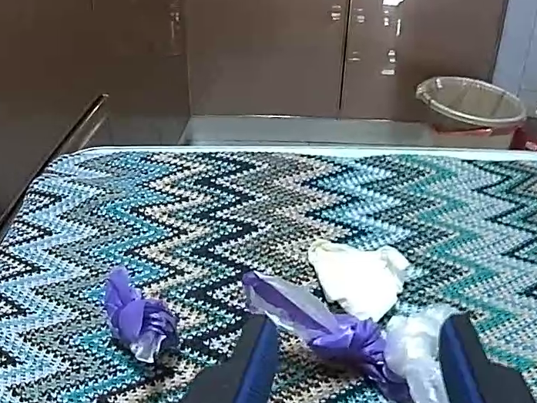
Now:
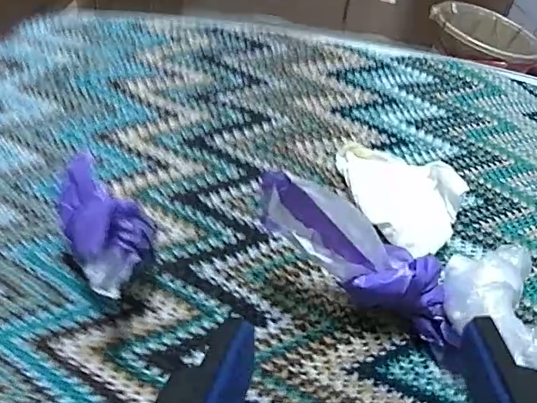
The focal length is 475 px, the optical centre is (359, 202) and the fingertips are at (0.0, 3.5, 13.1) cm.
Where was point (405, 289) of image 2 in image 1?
[349, 344]
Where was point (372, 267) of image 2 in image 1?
[327, 331]
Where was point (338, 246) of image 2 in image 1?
[300, 319]
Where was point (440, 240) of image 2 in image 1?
[387, 306]
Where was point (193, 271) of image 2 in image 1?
[206, 345]
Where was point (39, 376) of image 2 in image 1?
out of view
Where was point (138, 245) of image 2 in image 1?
[165, 328]
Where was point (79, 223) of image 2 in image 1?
[122, 317]
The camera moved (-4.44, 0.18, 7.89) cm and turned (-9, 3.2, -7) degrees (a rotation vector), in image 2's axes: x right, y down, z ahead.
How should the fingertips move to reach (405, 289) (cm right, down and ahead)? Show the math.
In image 1: (349, 344)
Lens distortion: small
Without the rotation = (349, 344) rotated by (9, -3.2, 7) degrees = (311, 262)
Parallax in x = 311 - 405 = -94 px
Pixels from centre = 311 - 359 = -48 px
Depth = (focal length * move right - pixels from centre * move ahead) / parallax = (475 * (-4.44) - (-48) * 7.89) / (-94) = (-2109 - (-378.72)) / (-94) = -1730.28 / (-94) = 18.4 cm
Right of the camera = (x - centre x) * depth / focal length = (405 - 359) * 18.4 / 475 = 1.8 cm
Down from the camera = (y - centre y) * depth / focal length = (289 - 202) * 18.4 / 475 = 3.4 cm
From the fingertips = (right, down, depth) - fingertips = (1.8, 3.4, 18.4) - (0.0, 3.5, 13.1) = (1.8, -0.1, 5.3) cm
Between the fingers? no
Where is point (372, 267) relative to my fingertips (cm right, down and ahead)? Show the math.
In image 1: (327, 331)
Lens distortion: small
Without the rotation = (327, 331) rotated by (9, -3.2, 7) degrees = (291, 248)
Parallax in x = 291 - 372 = -81 px
Pixels from centre = 291 - 359 = -68 px
Depth = (focal length * move right - pixels from centre * move ahead) / parallax = (475 * (-4.44) - (-68) * 7.89) / (-81) = (-2109 - (-536.52)) / (-81) = -1572.48 / (-81) = 19.4 cm
Right of the camera = (x - centre x) * depth / focal length = (372 - 359) * 19.4 / 475 = 0.5 cm
Down from the camera = (y - centre y) * depth / focal length = (267 - 202) * 19.4 / 475 = 2.7 cm
From the fingertips = (right, down, depth) - fingertips = (0.5, 2.7, 19.4) - (0.0, 3.5, 13.1) = (0.5, -0.8, 6.3) cm
Between the fingers? no
